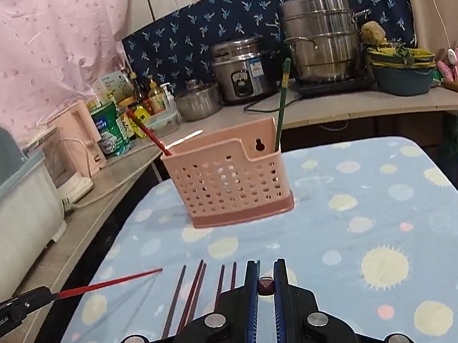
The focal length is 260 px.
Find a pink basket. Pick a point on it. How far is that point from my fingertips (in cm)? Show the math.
Where the fingertips would meet: pixel (269, 277), depth ~ 12.9 cm
Pink basket: pixel (228, 175), depth ~ 40.0 cm
Ahead = object depth - fingertip depth = 40.0 - 12.9 = 27.1 cm
Right of the fingertips ~ -6.0 cm
Down from the fingertips ~ -8.2 cm
Straight-line distance = sqrt(ahead**2 + right**2 + down**2) = sqrt(27.1**2 + (-6.0)**2 + (-8.2)**2) = 28.9 cm
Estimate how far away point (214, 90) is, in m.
0.943
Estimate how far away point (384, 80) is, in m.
0.735
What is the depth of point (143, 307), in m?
0.341
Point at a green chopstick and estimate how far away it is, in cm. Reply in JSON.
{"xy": [282, 101], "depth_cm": 33.9}
